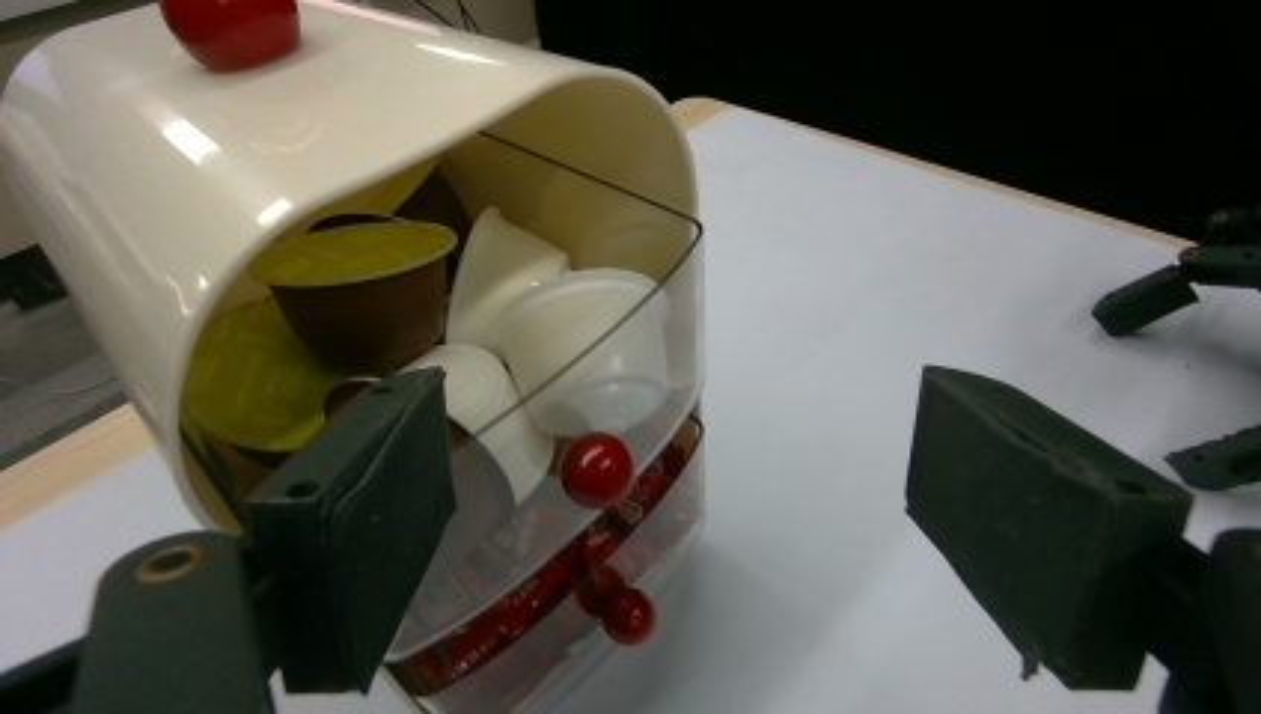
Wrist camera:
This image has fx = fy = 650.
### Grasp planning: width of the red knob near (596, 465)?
approx. 17 millimeters

